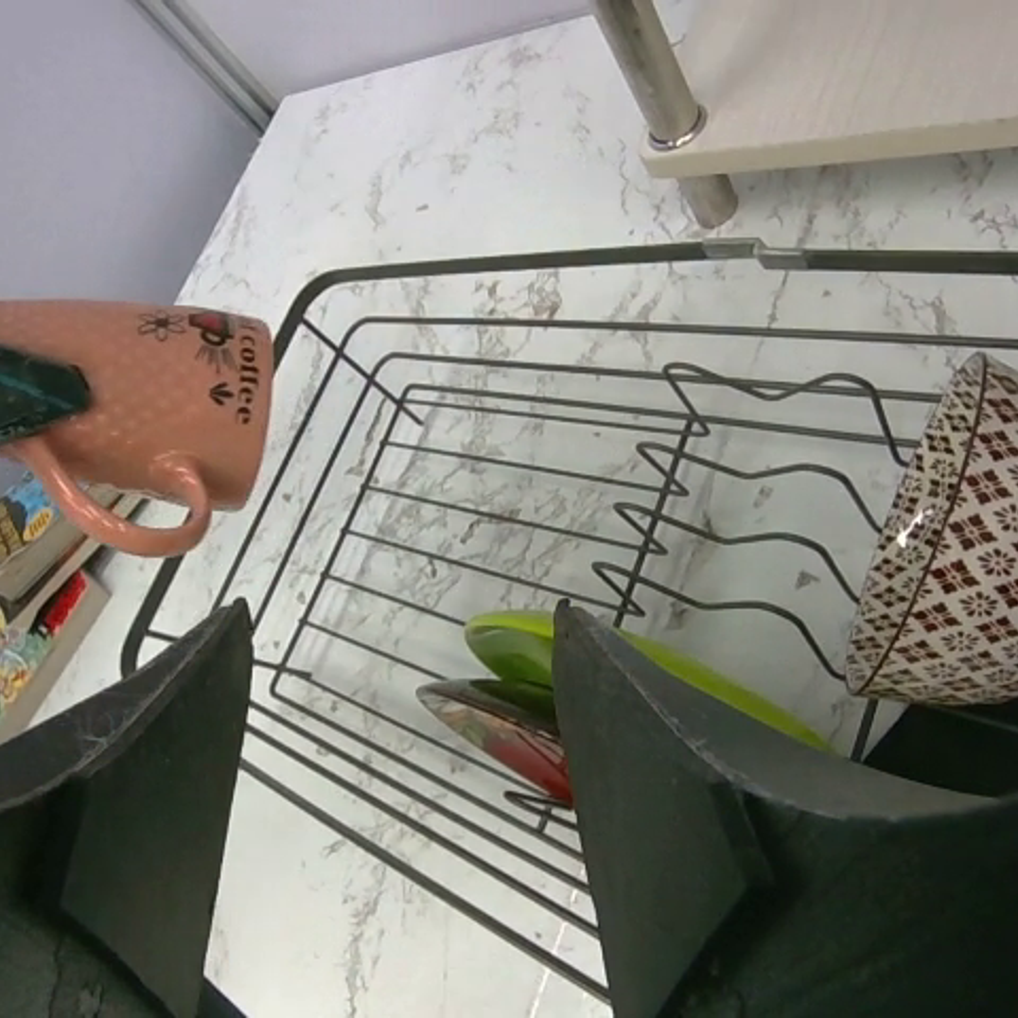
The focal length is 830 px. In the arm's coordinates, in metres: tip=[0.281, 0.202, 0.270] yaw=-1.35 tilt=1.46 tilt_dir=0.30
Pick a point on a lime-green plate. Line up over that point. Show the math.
Lime-green plate: pixel (512, 641)
Spot straight below the gripper: (772, 845)
Offset right in the picture ~ -0.041 m
Offset up in the picture ~ 0.051 m
Picture right, in the arm's axes = (cos(yaw), sin(yaw)) = (cos(-1.35), sin(-1.35)) = (0.219, -0.976)
Picture up, in the arm's axes = (-sin(yaw), cos(yaw)) = (0.976, 0.219)
Move = offset right * picture right + offset up * picture up = -0.041 * (0.219, -0.976) + 0.051 * (0.976, 0.219) = (0.041, 0.051) m
New position = tip + move = (0.281, 0.202) + (0.041, 0.051) = (0.322, 0.253) m
Distance to move = sqrt(0.041**2 + 0.051**2) = 0.065 m
Already lined up (within 0.02 m)? 0.065 >= 0.02, so no
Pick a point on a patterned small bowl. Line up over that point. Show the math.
Patterned small bowl: pixel (978, 599)
Spot straight below the gripper: (772, 845)
Offset right in the picture ~ 0.092 m
Offset up in the picture ~ 0.034 m
Picture right, in the arm's axes = (cos(yaw), sin(yaw)) = (cos(-1.35), sin(-1.35)) = (0.219, -0.976)
Picture up, in the arm's axes = (-sin(yaw), cos(yaw)) = (0.976, 0.219)
Move = offset right * picture right + offset up * picture up = 0.092 * (0.219, -0.976) + 0.034 * (0.976, 0.219) = (0.053, -0.082) m
New position = tip + move = (0.281, 0.202) + (0.053, -0.082) = (0.334, 0.120) m
Distance to move = sqrt(0.053**2 + (-0.082)**2) = 0.098 m
Already lined up (within 0.02 m)? 0.098 >= 0.02, so no
